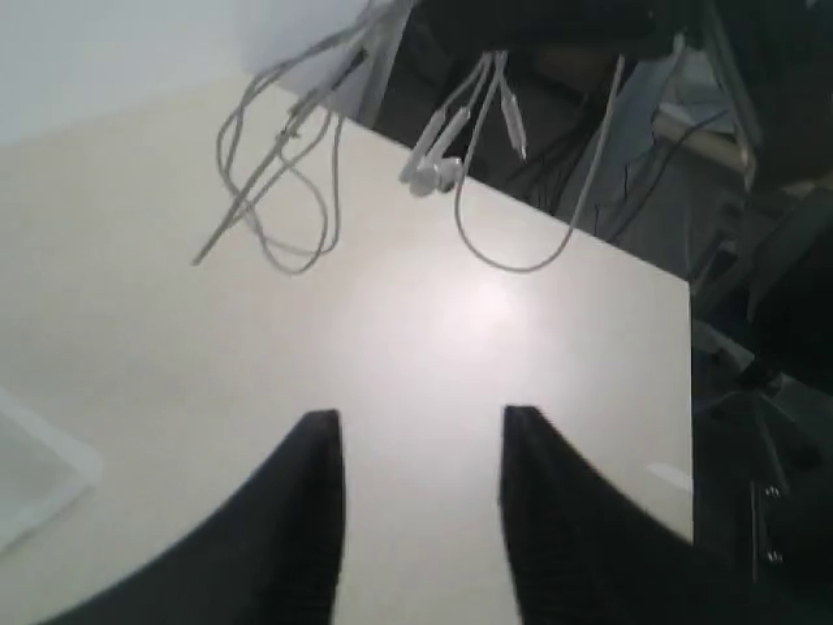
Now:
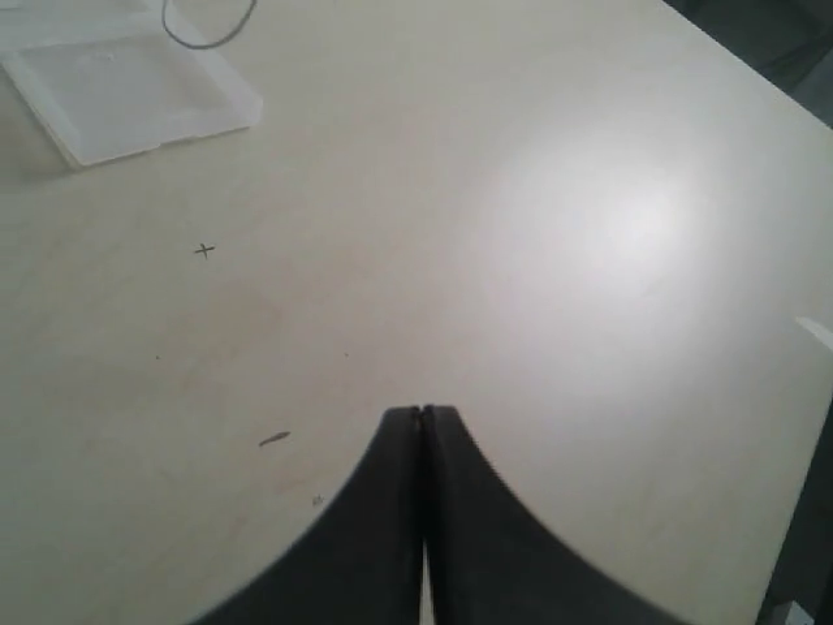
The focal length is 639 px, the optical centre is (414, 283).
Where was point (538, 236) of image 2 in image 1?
[406, 487]
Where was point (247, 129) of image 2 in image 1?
[84, 494]
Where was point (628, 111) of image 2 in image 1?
[450, 301]
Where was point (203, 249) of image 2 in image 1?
out of view
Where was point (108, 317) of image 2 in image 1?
out of view
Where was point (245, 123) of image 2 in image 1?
[80, 486]
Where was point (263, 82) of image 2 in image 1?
[90, 423]
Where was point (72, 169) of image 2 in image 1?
out of view
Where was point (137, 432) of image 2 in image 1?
out of view
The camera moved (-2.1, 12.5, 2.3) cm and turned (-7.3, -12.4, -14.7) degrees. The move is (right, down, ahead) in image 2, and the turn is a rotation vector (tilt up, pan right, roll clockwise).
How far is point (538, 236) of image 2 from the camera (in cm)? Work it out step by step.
In image 1: (406, 487)
Lens distortion: small
Corrected for the turn = (406, 487) rotated by (7.3, 12.4, 14.7) degrees = (502, 412)
Parallax in y = 412 - 236 = 176 px
Pixels from centre = 412 - 283 = 129 px
Depth = (focal length * move down - pixels from centre * move ahead) / parallax = (639 * 12.5 - 129 * 2.3) / 176 = (7987.5 - 296.7) / 176 = 7690.8 / 176 = 43.7 cm
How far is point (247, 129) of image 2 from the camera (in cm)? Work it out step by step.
In image 1: (84, 494)
Lens distortion: small
Corrected for the turn = (84, 494) rotated by (7.3, 12.4, 14.7) degrees = (221, 330)
Parallax in y = 330 - 129 = 201 px
Pixels from centre = 330 - 283 = 47 px
Depth = (focal length * move down - pixels from centre * move ahead) / parallax = (639 * 12.5 - 47 * 2.3) / 201 = (7987.5 - 108.1) / 201 = 7879.4 / 201 = 39.2 cm
